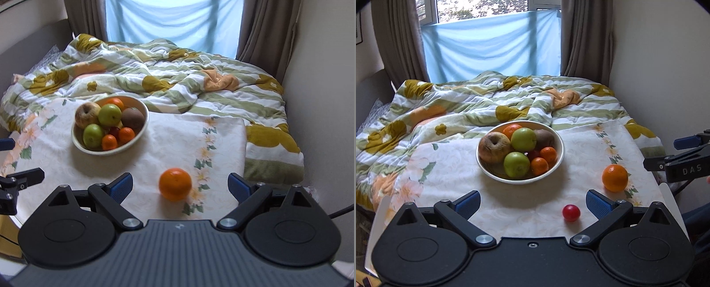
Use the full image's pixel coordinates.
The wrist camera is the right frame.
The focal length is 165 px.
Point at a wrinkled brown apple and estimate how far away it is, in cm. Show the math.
Location: (494, 147)
Endpoints: (482, 161), (506, 136)
Size in pixels = sqrt((506 - 482)^2 + (161 - 136)^2) = 35 px
Real size: about 7.1 cm
Distance from the camera = focal length * real size / size in pixels = 165 * 7.1 / 35 = 33.5 cm
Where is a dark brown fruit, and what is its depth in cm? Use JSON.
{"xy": [545, 138], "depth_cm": 36.1}
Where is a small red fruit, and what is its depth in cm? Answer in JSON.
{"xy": [571, 212], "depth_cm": 25.9}
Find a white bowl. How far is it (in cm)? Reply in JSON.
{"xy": [560, 159], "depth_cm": 32.6}
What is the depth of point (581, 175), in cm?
33.8
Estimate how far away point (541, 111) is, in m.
0.756
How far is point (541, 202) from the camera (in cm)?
29.6
